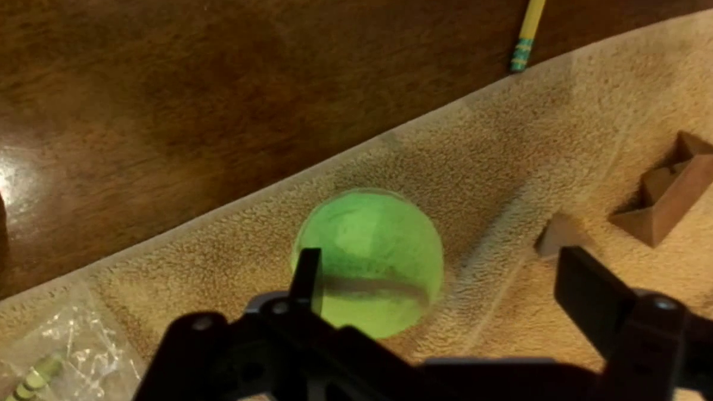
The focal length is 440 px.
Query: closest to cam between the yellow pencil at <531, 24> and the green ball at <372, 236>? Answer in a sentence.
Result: In the comparison between the yellow pencil at <531, 24> and the green ball at <372, 236>, the closer to the camera is the green ball.
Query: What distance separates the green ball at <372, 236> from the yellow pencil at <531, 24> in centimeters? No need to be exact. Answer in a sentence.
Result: The distance of the green ball at <372, 236> from the yellow pencil at <531, 24> is about 13 cm.
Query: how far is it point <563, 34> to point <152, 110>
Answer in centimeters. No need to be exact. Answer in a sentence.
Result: Point <152, 110> lies at a distance from point <563, 34> of about 20 cm.
